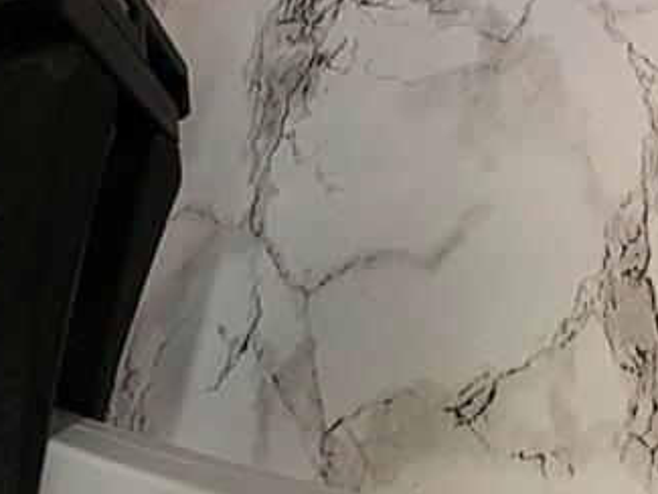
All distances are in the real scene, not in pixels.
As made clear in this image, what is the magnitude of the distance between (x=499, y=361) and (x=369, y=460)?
0.039 metres

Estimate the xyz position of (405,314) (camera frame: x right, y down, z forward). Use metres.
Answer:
(0.020, 0.017, 0.173)

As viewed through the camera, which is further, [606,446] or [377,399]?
[377,399]

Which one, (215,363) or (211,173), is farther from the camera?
(211,173)

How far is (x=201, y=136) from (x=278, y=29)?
0.176 ft

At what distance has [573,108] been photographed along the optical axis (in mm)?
181

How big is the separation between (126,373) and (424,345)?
0.097m

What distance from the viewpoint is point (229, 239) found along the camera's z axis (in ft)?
0.699

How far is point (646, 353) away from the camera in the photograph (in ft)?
0.461

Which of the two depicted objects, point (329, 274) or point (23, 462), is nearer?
point (23, 462)

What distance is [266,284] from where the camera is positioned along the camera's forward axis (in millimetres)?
198

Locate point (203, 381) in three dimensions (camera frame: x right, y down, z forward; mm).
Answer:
(-36, 38, 191)

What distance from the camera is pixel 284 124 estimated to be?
0.229 metres

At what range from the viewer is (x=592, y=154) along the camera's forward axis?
0.562ft

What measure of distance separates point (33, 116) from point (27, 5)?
0.015m

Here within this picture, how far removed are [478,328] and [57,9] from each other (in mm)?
120

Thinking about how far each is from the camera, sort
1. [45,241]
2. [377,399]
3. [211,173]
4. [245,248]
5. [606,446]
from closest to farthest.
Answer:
[45,241] → [606,446] → [377,399] → [245,248] → [211,173]

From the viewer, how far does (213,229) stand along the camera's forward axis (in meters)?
0.219

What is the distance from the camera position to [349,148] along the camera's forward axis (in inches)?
8.28

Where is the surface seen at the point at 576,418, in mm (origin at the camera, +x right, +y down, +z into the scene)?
(54, 38, 141)

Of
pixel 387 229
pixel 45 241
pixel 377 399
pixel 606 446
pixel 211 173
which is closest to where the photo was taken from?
pixel 45 241

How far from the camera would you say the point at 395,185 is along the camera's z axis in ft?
0.640
